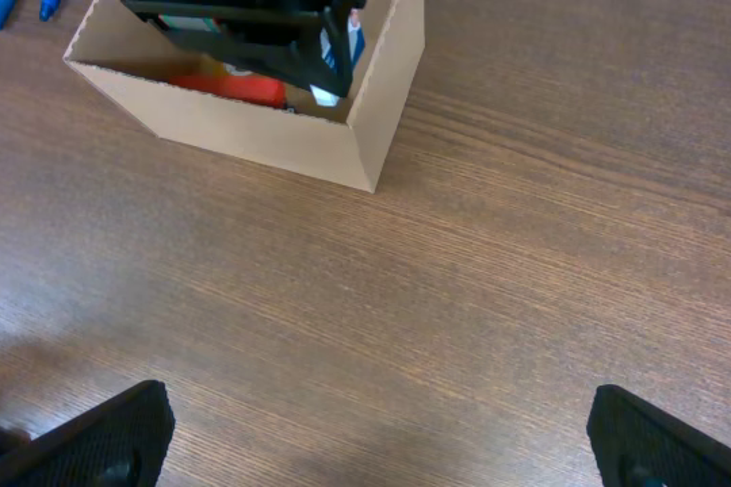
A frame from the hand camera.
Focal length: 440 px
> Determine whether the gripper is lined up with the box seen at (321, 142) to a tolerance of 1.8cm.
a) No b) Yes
a)
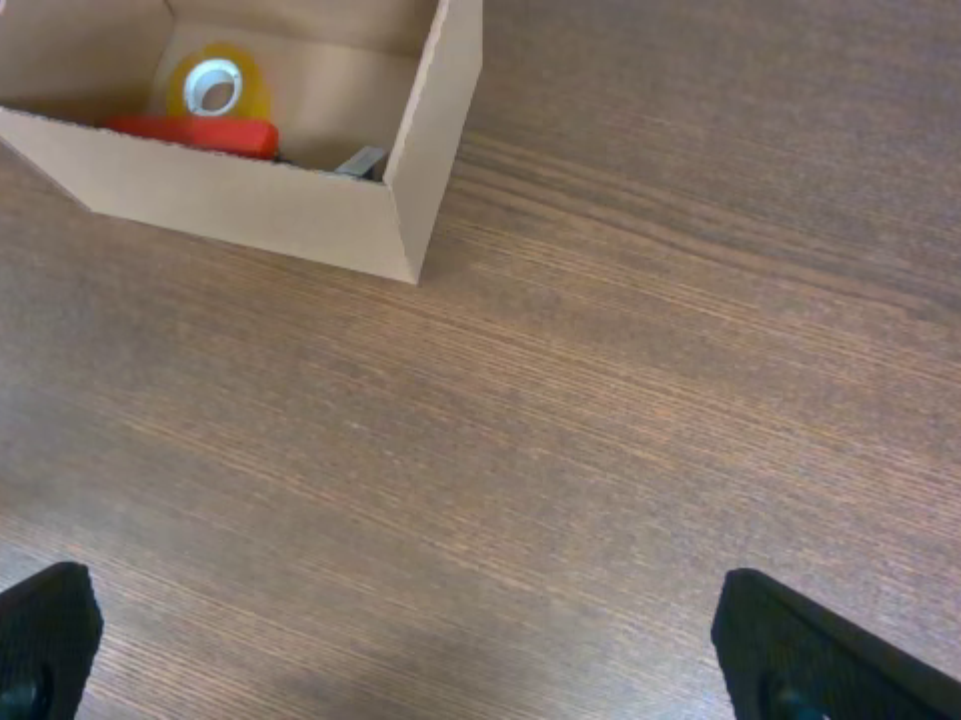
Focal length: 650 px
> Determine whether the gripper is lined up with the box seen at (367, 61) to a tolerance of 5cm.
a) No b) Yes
a)
